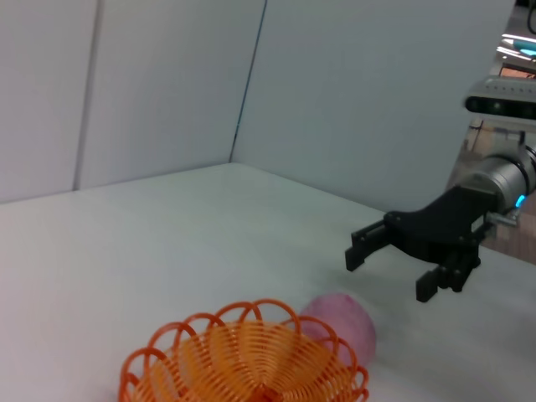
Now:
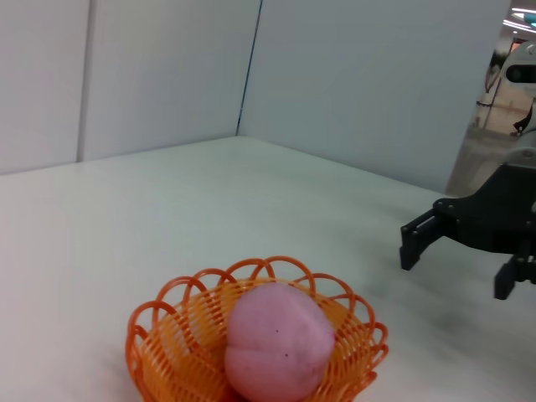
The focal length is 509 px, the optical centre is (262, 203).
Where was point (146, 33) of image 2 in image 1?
[144, 67]
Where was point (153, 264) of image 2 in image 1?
[145, 299]
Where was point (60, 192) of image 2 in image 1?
[56, 221]
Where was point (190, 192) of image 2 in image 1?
[183, 222]
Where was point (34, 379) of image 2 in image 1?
out of view
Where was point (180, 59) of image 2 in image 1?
[177, 90]
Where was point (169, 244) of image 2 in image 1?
[161, 278]
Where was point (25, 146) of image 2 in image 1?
[23, 175]
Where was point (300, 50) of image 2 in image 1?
[294, 82]
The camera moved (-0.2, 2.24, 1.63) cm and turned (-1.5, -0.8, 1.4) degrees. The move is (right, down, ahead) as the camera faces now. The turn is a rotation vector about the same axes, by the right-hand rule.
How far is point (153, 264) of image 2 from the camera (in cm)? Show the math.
In image 1: (145, 299)
Lens distortion: small
With the camera's turn undone = (145, 299) rotated by (1.5, 0.8, -1.4) degrees = (155, 288)
Parallax in y = 288 - 264 = 24 px
Pixels from centre = 288 - 203 = 85 px
Depth = (focal length × move down - pixels from centre × move ahead) / parallax = (509 × 2.24 - 85 × 1.63) / 24 = (1140.16 - 138.55) / 24 = 1001.61 / 24 = 41.7 cm
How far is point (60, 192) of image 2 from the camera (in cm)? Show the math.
In image 1: (56, 221)
Lens distortion: small
With the camera's turn undone = (56, 221) rotated by (1.5, 0.8, -1.4) degrees = (65, 213)
Parallax in y = 213 - 192 = 21 px
Pixels from centre = 213 - 203 = 10 px
Depth = (focal length × move down - pixels from centre × move ahead) / parallax = (509 × 2.24 - 10 × 1.63) / 21 = (1140.16 - 16.3) / 21 = 1123.86 / 21 = 53.5 cm
